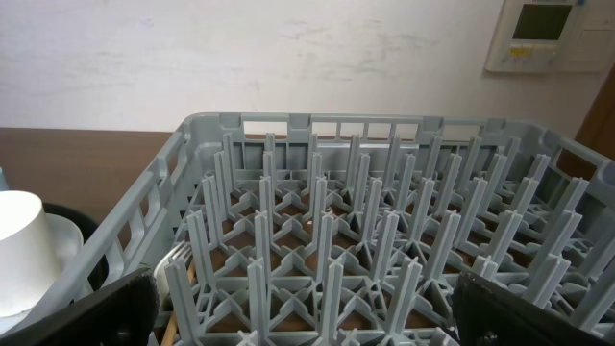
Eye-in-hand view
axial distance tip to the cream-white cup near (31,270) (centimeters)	12
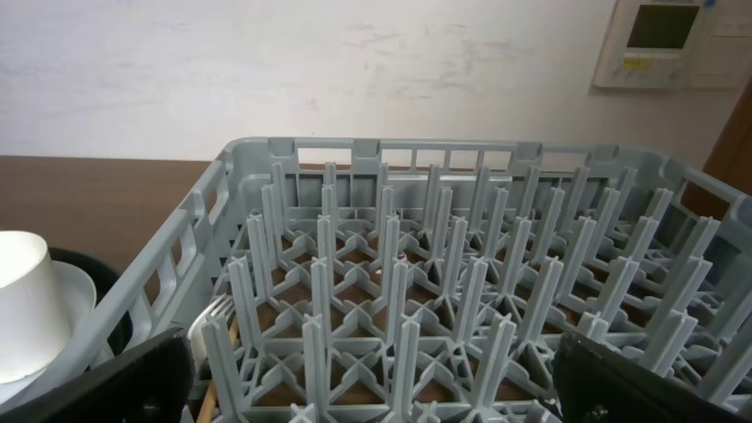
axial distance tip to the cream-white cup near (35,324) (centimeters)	12
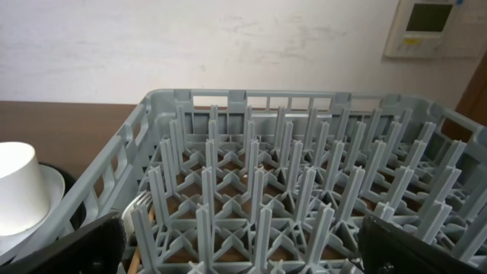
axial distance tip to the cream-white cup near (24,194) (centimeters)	13
